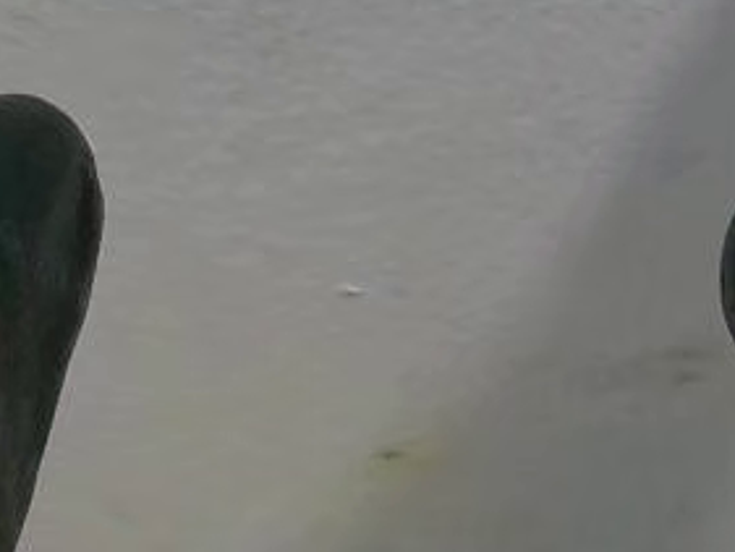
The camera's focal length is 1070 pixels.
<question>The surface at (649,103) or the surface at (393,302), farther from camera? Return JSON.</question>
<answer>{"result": "surface at (393,302)"}</answer>
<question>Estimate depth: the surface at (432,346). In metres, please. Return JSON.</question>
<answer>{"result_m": 0.254}</answer>
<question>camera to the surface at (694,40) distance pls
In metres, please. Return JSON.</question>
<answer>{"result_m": 0.201}</answer>
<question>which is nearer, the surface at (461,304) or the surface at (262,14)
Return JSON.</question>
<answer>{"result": "surface at (262,14)"}</answer>
